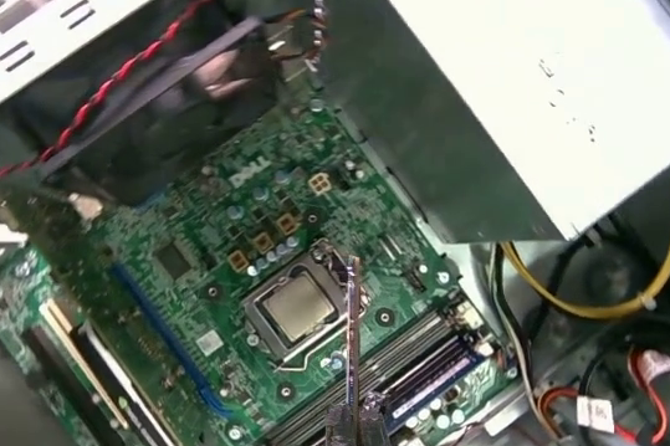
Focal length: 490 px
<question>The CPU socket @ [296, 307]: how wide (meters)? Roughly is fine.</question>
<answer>Around 0.06 meters, I'd say.</answer>
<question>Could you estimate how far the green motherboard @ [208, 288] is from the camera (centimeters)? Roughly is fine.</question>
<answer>Around 30 centimeters.</answer>
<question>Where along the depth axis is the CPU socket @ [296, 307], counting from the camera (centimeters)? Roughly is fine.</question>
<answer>Roughly 29 centimeters from the viewpoint.</answer>
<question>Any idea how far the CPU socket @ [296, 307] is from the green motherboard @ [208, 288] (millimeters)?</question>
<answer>Estimated: 55 millimeters.</answer>
